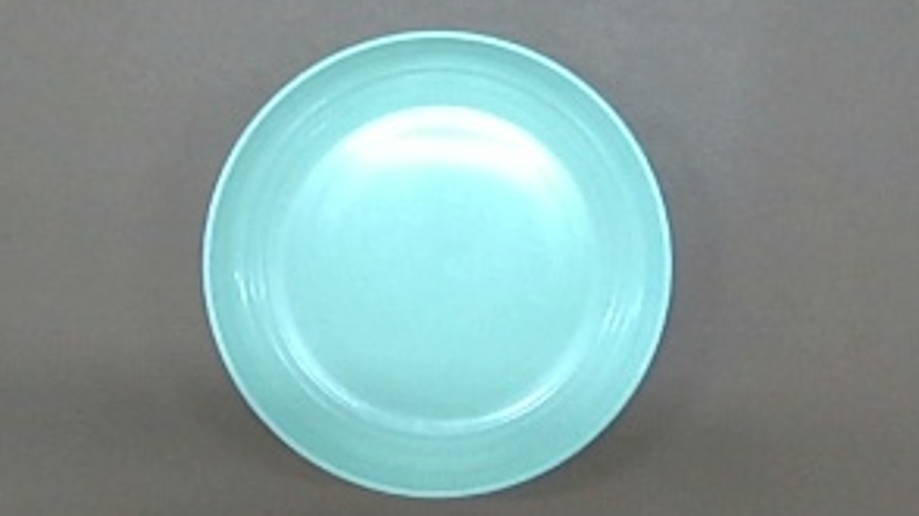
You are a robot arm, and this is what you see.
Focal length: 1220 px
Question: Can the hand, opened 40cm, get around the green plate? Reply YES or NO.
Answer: YES.

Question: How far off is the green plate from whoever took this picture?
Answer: Approximately 53cm.

